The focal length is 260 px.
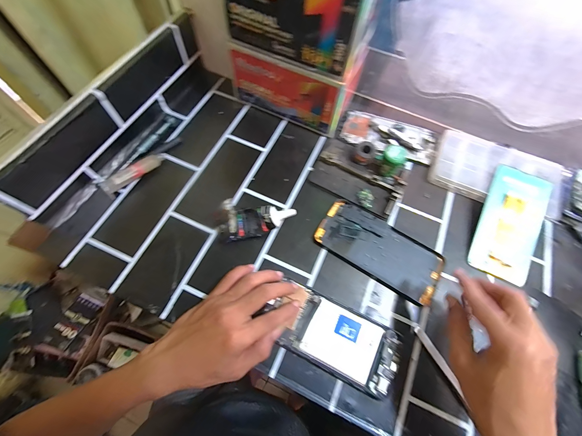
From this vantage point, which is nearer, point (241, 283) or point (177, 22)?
point (241, 283)

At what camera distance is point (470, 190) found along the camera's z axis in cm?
38.7

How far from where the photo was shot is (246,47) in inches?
13.92

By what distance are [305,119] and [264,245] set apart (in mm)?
211

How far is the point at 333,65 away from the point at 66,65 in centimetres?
62.6

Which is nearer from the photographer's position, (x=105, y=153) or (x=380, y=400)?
(x=380, y=400)

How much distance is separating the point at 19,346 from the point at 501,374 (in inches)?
46.66

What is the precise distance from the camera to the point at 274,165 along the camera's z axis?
395mm

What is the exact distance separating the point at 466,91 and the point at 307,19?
246mm

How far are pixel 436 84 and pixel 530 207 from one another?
214 millimetres

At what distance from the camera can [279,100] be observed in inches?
15.94

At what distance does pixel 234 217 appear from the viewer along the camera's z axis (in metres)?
0.329

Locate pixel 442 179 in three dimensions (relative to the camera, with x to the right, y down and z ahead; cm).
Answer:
(23.2, -5.9, 39.7)

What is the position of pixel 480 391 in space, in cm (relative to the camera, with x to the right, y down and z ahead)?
(15.3, 14.0, 20.9)

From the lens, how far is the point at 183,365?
0.820 ft

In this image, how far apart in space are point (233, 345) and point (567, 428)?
36.9 centimetres

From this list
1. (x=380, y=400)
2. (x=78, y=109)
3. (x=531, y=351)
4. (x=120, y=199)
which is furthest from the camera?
(x=120, y=199)

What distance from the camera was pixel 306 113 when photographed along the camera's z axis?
0.399m

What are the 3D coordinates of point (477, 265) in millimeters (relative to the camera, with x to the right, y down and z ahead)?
(245, 63, 341)

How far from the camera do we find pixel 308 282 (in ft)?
1.064

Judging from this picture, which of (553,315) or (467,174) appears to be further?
(467,174)

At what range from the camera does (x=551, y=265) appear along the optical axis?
347 mm

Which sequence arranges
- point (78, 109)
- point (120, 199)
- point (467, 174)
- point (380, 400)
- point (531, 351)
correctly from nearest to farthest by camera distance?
point (531, 351) < point (380, 400) < point (78, 109) < point (120, 199) < point (467, 174)
